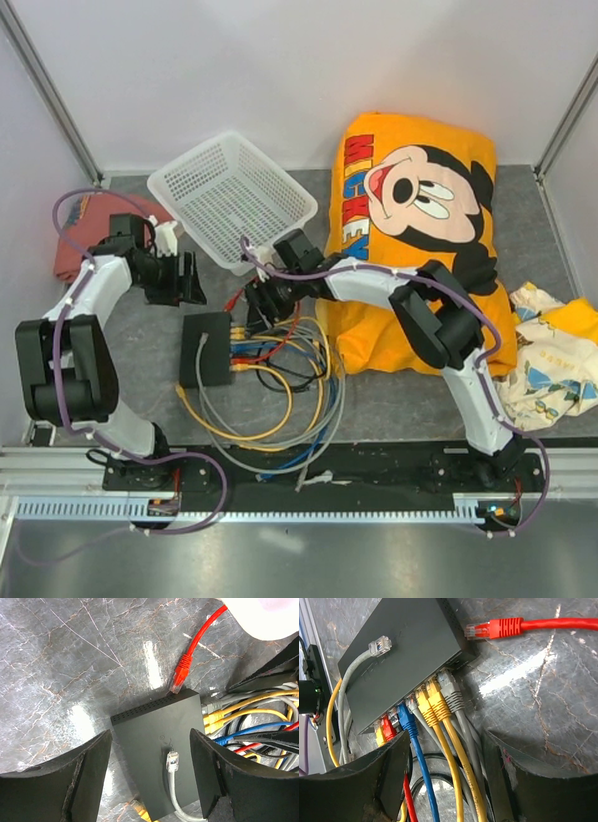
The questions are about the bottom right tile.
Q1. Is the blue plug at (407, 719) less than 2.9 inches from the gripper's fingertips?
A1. yes

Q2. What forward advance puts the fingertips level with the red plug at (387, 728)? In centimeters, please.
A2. 2.8

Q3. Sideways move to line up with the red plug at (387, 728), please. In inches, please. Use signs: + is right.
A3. -2.4

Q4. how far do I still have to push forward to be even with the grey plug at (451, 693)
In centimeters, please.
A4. 2.3

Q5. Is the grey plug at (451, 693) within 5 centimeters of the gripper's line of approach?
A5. yes

